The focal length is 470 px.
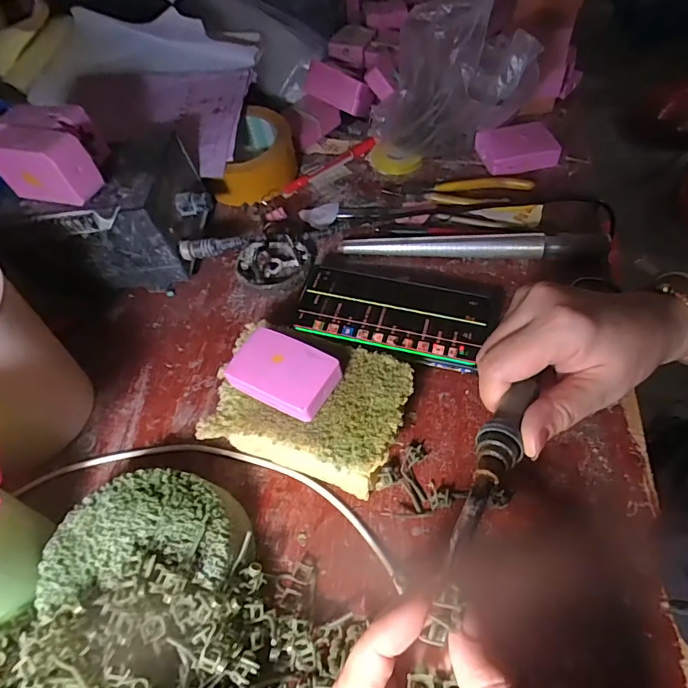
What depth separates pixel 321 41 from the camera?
0.594 meters

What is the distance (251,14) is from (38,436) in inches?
19.91

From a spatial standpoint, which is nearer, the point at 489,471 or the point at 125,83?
the point at 489,471

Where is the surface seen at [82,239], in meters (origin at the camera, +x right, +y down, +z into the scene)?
(-0.210, -0.084, 0.406)

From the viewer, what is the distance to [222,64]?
1.856ft

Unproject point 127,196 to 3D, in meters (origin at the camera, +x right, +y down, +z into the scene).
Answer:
(-0.168, -0.115, 0.391)

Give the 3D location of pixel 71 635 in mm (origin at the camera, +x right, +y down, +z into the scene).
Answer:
(-131, 143, 238)

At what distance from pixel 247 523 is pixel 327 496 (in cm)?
5.5

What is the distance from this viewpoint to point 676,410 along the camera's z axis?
1.506 ft

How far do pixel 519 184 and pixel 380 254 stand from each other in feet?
0.594

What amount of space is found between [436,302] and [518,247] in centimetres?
11.0

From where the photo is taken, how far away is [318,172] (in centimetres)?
53.2

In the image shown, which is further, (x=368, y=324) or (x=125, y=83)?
(x=125, y=83)

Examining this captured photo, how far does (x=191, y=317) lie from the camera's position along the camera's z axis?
0.432 metres

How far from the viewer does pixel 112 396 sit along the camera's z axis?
390 millimetres

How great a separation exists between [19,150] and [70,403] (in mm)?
187

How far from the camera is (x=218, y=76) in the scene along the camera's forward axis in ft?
1.760

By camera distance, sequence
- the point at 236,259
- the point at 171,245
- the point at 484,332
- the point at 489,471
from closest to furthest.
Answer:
1. the point at 489,471
2. the point at 484,332
3. the point at 171,245
4. the point at 236,259

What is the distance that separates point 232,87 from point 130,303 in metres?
0.258

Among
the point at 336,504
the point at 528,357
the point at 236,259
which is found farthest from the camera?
the point at 236,259

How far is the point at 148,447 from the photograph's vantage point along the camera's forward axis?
357 mm

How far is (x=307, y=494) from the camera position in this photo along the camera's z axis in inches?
12.66

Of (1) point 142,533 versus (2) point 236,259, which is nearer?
(1) point 142,533
